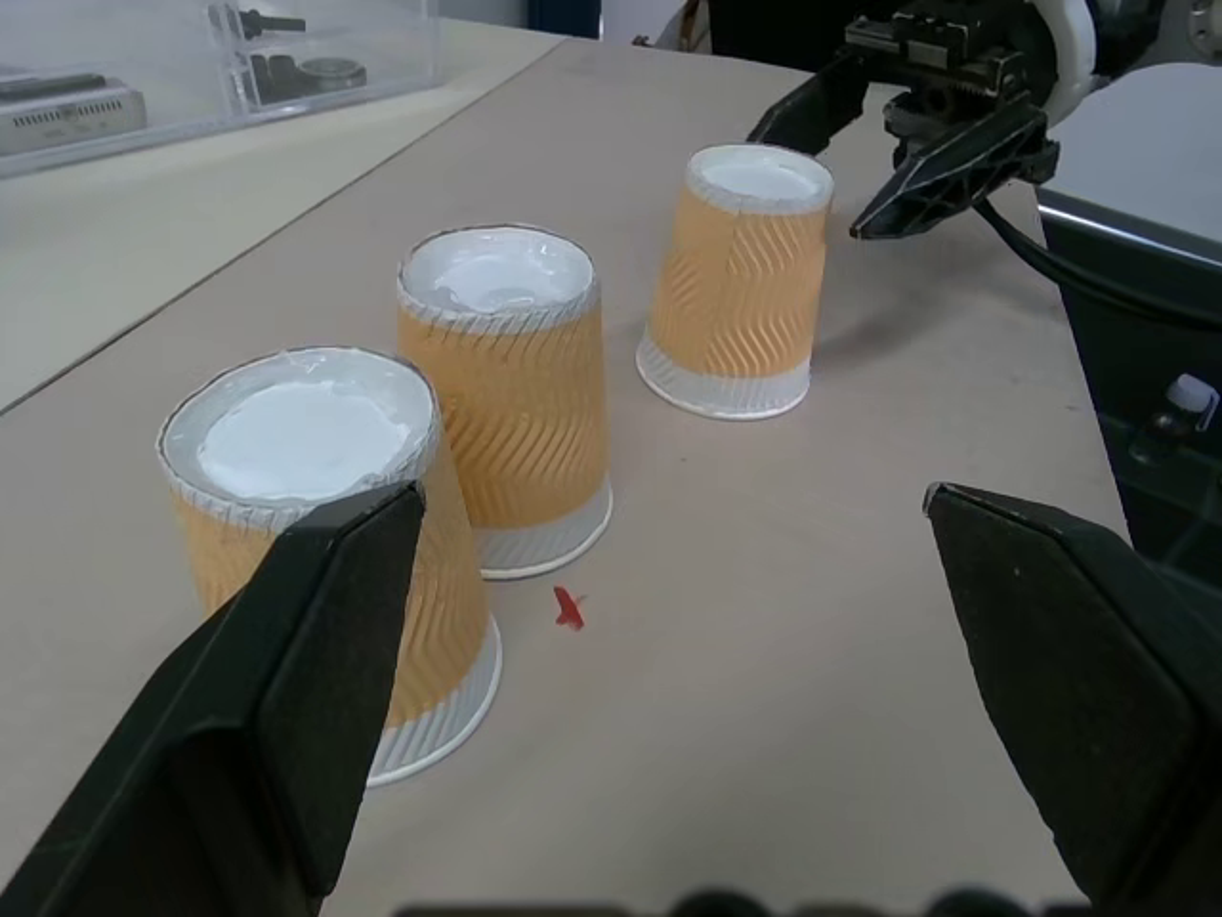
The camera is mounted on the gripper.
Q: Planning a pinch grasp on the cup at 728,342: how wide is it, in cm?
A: approximately 6.1 centimeters
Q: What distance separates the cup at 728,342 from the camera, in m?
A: approximately 0.286 meters
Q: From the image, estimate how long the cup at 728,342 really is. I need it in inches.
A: approximately 4.1 inches
